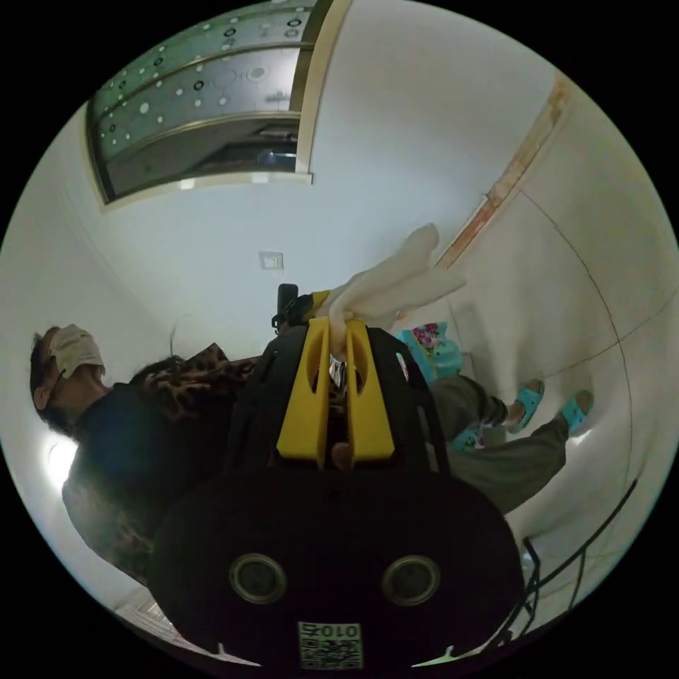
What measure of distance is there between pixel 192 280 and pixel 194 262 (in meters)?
0.224

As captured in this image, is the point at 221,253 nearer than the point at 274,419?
No

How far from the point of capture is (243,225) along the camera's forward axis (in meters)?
0.911

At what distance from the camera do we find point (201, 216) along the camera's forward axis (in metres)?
0.804

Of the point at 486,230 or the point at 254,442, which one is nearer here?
the point at 254,442

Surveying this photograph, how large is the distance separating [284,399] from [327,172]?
0.990m

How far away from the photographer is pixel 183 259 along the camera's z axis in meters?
1.061

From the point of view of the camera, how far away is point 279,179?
68.8 centimetres

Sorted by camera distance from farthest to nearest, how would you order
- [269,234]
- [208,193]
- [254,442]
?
1. [269,234]
2. [208,193]
3. [254,442]

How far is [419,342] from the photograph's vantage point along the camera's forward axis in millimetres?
930

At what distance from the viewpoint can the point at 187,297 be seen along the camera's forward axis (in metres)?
1.442

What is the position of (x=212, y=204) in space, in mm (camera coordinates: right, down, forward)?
(-665, -746, 756)

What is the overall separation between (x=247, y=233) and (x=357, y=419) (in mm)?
1240

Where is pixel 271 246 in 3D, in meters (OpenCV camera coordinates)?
(-0.407, -0.607, 1.073)

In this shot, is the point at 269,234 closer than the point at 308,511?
No

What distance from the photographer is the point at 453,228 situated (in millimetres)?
923

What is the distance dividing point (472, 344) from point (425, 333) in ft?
1.422

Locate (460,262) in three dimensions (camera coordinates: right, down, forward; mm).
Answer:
(817, -574, 1126)

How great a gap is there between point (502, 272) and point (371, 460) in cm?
122.9

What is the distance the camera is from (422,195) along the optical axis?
2.484 feet

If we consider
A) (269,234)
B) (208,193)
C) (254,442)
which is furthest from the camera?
(269,234)

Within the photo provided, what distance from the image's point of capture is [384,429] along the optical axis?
6.6 centimetres

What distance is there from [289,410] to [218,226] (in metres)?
1.272
